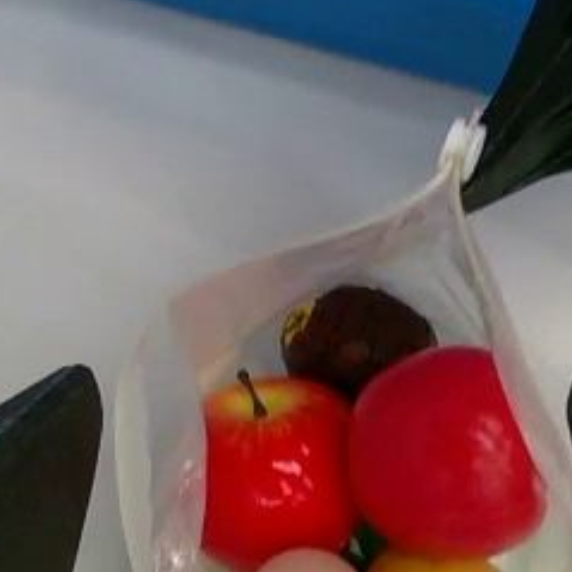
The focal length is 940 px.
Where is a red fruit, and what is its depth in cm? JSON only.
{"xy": [448, 482], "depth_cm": 33.1}
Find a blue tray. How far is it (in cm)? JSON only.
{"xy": [379, 3], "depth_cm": 49.3}
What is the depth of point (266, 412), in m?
0.371
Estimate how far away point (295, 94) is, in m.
0.560
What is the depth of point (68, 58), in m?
0.565
